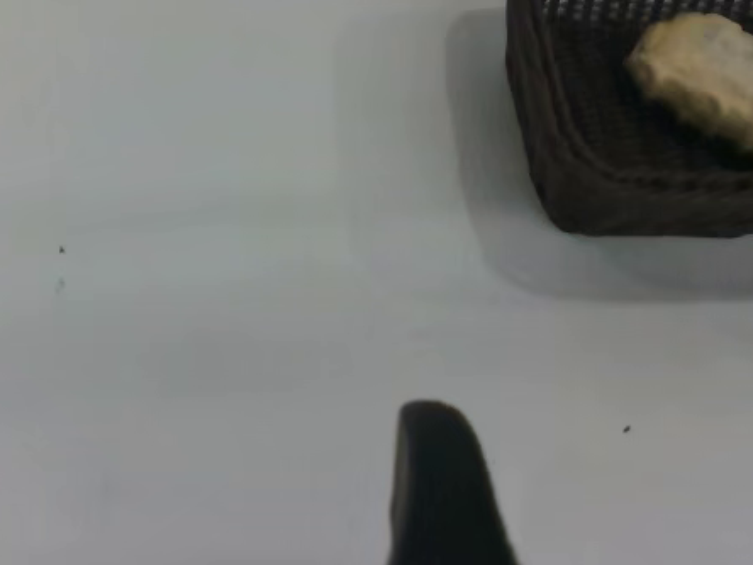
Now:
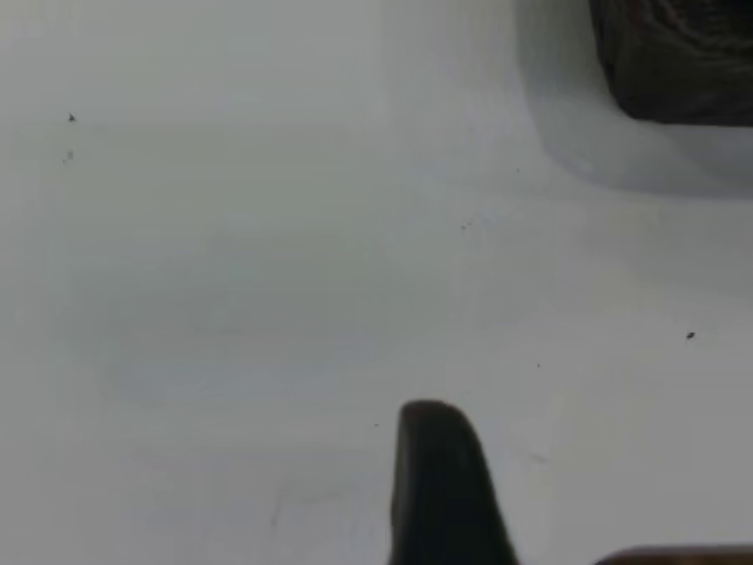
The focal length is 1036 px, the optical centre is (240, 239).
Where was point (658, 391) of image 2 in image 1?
[600, 483]
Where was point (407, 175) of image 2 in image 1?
[367, 292]
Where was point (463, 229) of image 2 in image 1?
[419, 340]
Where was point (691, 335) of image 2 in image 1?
[627, 428]
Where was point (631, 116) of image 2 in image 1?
[564, 230]
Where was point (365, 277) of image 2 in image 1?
[333, 388]
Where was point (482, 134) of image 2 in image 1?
[432, 252]
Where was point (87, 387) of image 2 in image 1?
[84, 502]
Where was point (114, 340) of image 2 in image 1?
[107, 456]
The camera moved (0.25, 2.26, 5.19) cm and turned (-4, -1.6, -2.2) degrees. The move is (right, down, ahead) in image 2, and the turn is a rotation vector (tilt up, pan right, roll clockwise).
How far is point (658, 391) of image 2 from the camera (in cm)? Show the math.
Match in image 1: (600, 483)
Lens distortion: small
With the camera's turn undone = (600, 483) rotated by (4, 1.6, 2.2) degrees = (619, 424)
Disparity in x = 619 - 658 = -39 px
Pixels from centre = 619 - 240 = 379 px
Depth = (focal length * move right - pixels from centre * move ahead) / disparity = (1036 * 0.25 - 379 * 5.19) / (-39) = (259 - 1967.01) / (-39) = -1708.01 / (-39) = 43.8 cm
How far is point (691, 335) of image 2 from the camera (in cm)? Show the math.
Match in image 1: (627, 428)
Lens distortion: small
With the camera's turn undone = (627, 428) rotated by (4, 1.6, 2.2) degrees = (650, 371)
Disparity in x = 650 - 691 = -41 px
Pixels from centre = 650 - 240 = 410 px
Depth = (focal length * move right - pixels from centre * move ahead) / disparity = (1036 * 0.25 - 410 * 5.19) / (-41) = (259 - 2127.9) / (-41) = -1868.9 / (-41) = 45.6 cm
